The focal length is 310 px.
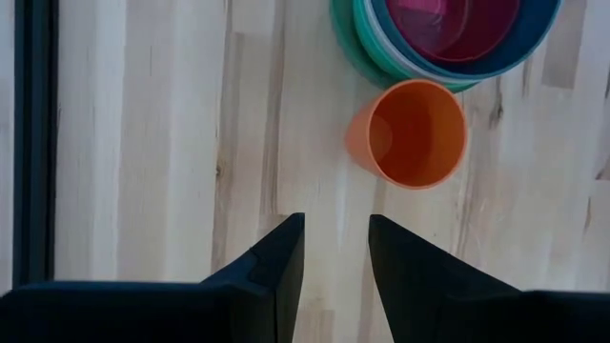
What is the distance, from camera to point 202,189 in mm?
271

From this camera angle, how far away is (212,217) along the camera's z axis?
10.74 inches

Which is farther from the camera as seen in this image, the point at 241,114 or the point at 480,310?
the point at 241,114

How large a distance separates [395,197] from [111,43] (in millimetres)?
286

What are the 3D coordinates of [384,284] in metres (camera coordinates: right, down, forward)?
(0.024, 0.033, 0.094)

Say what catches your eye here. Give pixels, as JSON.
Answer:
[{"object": "dark blue bowl", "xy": [529, 48]}, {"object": "glossy pink bowl", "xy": [457, 23]}]

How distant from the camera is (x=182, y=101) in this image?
0.27 metres

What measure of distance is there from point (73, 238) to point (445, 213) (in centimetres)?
34.0

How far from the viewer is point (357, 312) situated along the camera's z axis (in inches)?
11.61

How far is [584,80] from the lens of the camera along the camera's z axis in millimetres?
330

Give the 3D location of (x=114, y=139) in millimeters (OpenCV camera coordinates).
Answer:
(-163, -30, 259)

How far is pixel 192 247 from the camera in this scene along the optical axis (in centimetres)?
27.2

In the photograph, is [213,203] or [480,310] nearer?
[480,310]

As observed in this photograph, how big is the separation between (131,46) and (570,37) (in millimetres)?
437

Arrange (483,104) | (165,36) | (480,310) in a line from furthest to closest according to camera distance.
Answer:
(483,104)
(165,36)
(480,310)

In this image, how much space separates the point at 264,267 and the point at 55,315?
37 mm

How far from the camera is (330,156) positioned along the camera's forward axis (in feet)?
0.94

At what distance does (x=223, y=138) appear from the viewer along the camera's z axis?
272mm
